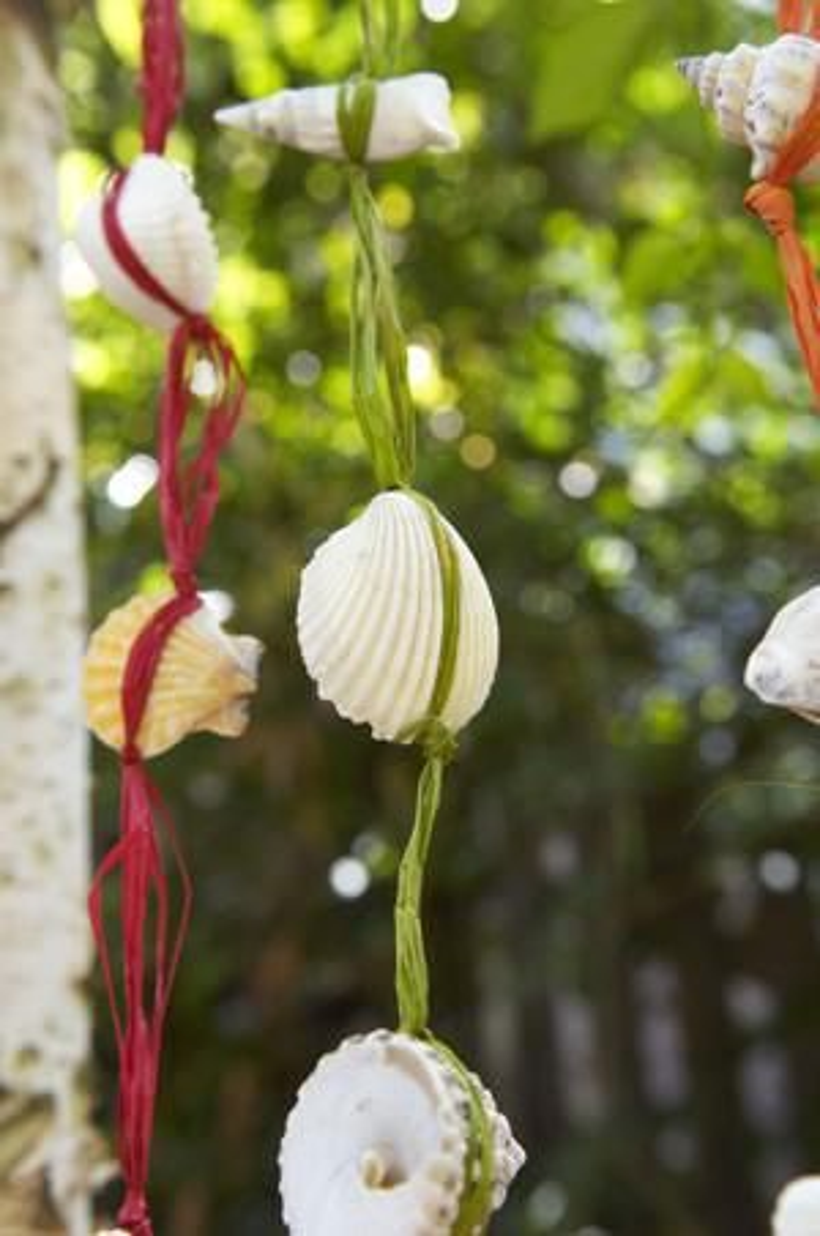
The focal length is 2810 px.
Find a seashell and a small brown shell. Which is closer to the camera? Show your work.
Seashell: at (394, 622), depth ≈ 49.9 cm
Small brown shell: at (179, 682), depth ≈ 55.3 cm
Depths: 49.9 < 55.3
Answer: seashell
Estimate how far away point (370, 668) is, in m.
0.500
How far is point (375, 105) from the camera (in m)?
0.538
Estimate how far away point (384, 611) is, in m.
0.499
